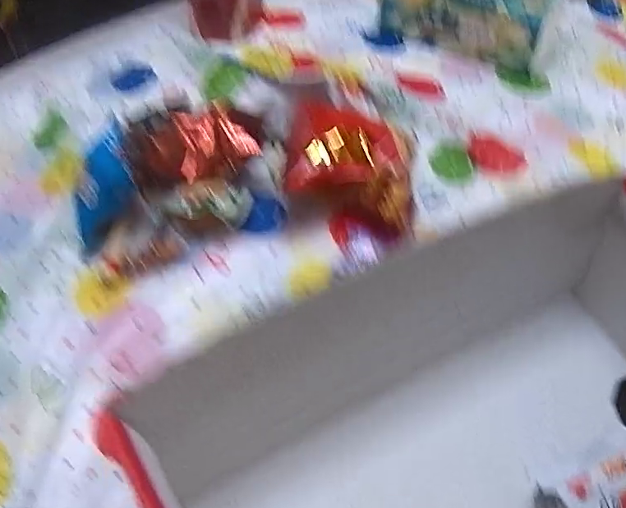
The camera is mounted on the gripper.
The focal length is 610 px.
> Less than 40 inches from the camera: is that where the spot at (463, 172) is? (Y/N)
Y
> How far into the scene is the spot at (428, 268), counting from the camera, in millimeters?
It's about 274 millimeters away.
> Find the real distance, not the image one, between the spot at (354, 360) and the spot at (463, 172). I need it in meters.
Somewhere around 0.215 meters.
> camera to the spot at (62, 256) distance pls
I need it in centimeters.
I'd say 41.1 centimeters.
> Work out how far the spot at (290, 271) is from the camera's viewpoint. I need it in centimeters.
That's 39.1 centimeters.
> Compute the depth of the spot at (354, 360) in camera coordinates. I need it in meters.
Somewhere near 0.289 meters.
